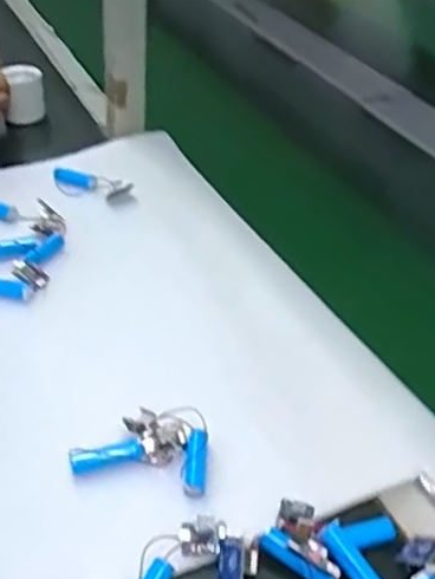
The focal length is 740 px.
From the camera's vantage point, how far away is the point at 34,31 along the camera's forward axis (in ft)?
4.09

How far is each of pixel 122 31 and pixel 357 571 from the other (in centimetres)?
64.1

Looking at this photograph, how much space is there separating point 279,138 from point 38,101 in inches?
12.56

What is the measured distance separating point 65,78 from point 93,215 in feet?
1.35

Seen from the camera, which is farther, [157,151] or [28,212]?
[157,151]

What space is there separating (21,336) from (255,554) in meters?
0.31

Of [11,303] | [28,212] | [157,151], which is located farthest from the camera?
[157,151]

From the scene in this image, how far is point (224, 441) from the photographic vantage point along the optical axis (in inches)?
26.86

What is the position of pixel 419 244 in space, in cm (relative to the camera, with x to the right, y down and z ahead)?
(29.5, -6.5, 111.9)

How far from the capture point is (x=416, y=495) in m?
0.48

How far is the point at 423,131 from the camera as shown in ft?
3.31

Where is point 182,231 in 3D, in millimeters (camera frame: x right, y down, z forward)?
(-37, -60, 776)

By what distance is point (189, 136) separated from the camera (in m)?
0.95

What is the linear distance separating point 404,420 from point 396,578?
279 millimetres

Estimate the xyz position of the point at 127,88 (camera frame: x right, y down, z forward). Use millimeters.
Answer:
(-106, -233, 879)

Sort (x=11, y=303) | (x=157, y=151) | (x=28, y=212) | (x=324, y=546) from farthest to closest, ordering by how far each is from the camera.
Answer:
1. (x=157, y=151)
2. (x=28, y=212)
3. (x=11, y=303)
4. (x=324, y=546)

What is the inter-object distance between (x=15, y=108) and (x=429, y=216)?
0.60 meters

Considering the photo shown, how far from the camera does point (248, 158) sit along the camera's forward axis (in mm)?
1004

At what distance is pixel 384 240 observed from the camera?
3.624 ft

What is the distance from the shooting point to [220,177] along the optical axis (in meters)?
0.99

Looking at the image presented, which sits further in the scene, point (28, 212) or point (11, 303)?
point (28, 212)

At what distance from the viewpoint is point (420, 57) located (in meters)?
2.34
